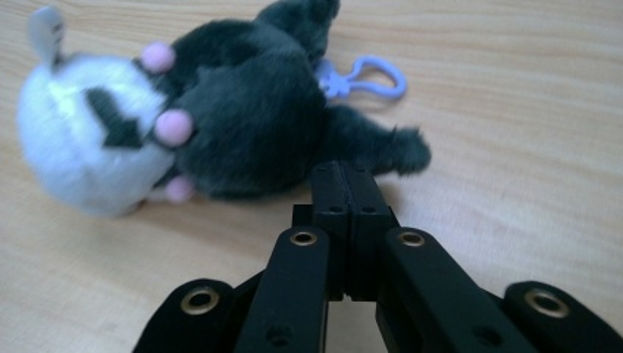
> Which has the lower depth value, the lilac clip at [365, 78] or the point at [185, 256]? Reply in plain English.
That would be the point at [185, 256].
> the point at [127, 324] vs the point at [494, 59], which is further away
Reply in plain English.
It would be the point at [494, 59].
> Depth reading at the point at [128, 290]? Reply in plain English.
That's 116 millimetres.
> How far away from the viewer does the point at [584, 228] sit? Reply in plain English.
Roughly 121 millimetres.
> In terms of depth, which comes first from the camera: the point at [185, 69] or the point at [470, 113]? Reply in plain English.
The point at [185, 69] is nearer the lens.
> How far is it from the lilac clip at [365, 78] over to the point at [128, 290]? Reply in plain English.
Approximately 138 millimetres.
